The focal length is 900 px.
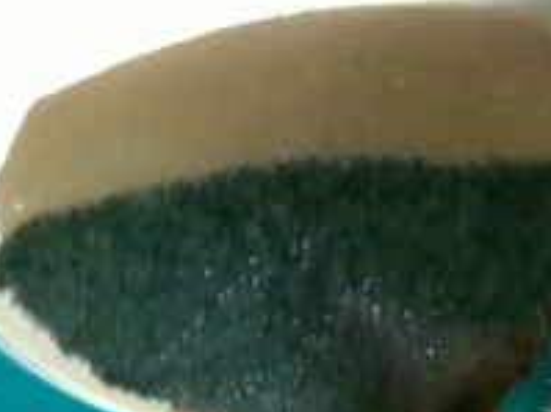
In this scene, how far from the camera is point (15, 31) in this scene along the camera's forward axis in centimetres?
21.4

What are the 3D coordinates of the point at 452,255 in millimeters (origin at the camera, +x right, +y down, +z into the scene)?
(16, 4, 78)

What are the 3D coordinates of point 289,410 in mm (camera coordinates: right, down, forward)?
(1, 18, 80)

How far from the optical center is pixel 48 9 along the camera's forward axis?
208mm

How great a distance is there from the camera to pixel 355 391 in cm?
7.9

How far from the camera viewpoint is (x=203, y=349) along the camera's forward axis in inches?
3.20

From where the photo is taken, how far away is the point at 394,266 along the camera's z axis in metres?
0.078

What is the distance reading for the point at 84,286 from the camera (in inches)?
3.29

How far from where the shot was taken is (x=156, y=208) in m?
0.080

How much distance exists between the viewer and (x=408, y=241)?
0.078 meters

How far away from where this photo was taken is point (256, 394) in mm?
80

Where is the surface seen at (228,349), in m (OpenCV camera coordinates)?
(-0.004, 0.013, 0.081)
